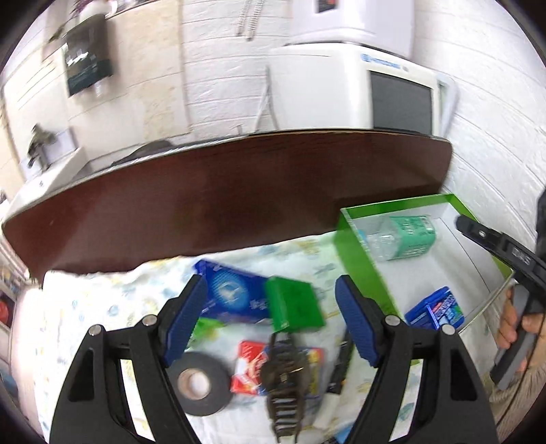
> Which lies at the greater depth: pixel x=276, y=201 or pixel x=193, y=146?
Pixel x=276, y=201
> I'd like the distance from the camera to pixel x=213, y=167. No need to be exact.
0.19 m
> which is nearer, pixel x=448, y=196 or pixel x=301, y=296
Pixel x=301, y=296
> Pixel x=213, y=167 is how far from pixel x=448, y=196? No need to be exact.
0.41 m
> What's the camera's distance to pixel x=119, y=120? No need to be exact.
0.50 m
